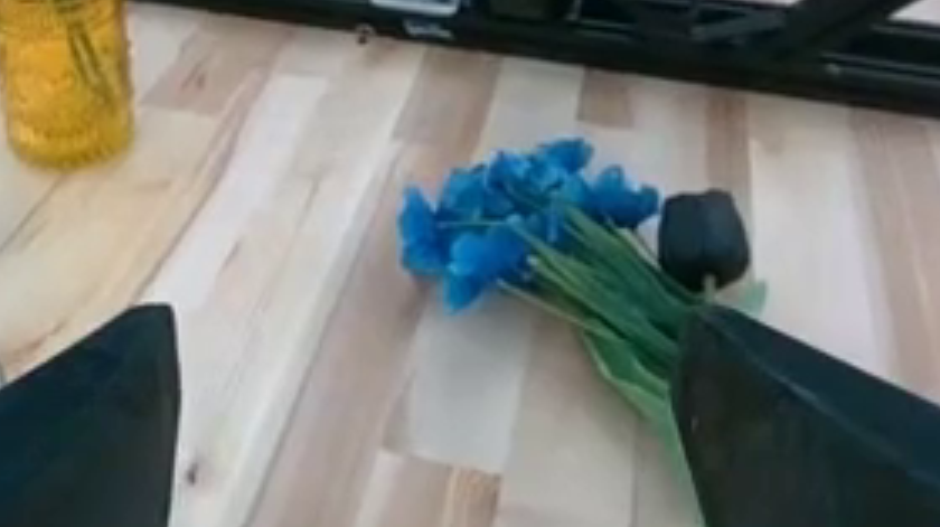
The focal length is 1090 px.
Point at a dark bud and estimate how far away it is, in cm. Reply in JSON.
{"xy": [699, 240], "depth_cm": 42.6}
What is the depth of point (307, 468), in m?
0.383
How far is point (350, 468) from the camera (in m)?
0.383
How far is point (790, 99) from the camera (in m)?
0.590
